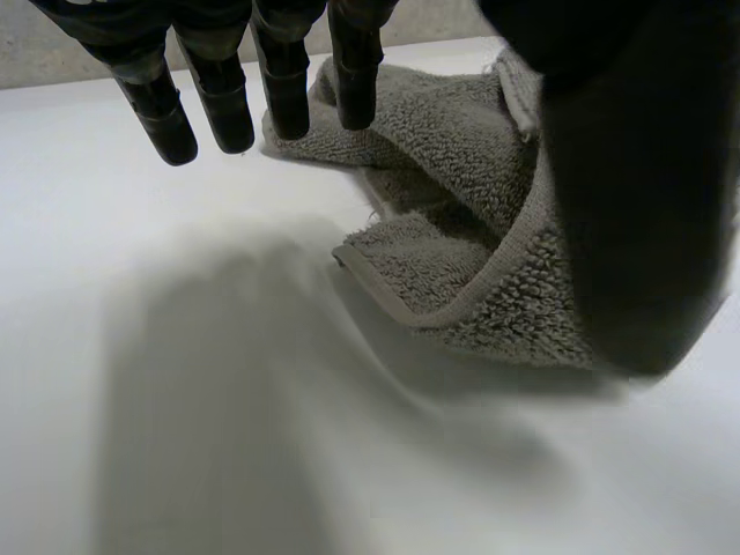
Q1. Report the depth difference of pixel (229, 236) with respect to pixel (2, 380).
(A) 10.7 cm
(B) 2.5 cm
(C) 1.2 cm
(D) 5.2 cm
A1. (A) 10.7 cm

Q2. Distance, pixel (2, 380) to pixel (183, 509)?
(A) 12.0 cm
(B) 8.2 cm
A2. (A) 12.0 cm

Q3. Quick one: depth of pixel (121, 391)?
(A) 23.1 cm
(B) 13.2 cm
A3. (A) 23.1 cm

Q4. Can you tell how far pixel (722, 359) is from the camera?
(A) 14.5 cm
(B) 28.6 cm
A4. (B) 28.6 cm

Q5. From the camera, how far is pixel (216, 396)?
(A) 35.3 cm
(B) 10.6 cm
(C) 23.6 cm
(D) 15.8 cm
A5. (C) 23.6 cm

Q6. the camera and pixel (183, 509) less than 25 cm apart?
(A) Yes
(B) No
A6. (A) Yes

